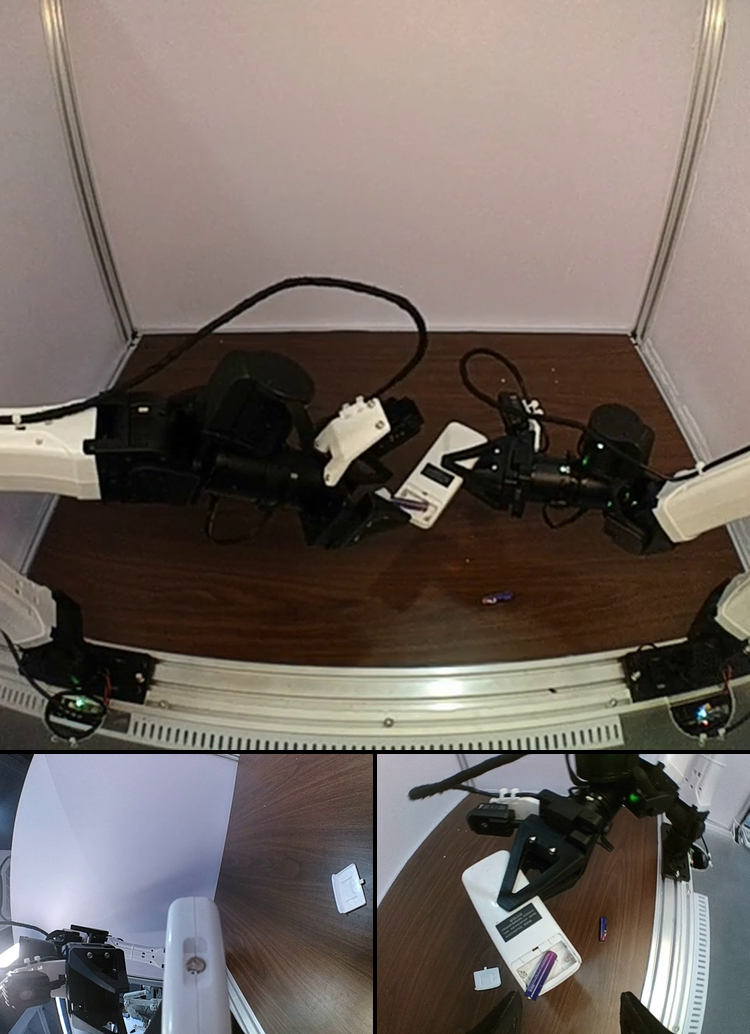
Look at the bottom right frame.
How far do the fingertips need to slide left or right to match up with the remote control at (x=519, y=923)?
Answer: 0.042 meters to the left.
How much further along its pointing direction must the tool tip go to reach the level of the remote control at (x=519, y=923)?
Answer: 0.072 meters.
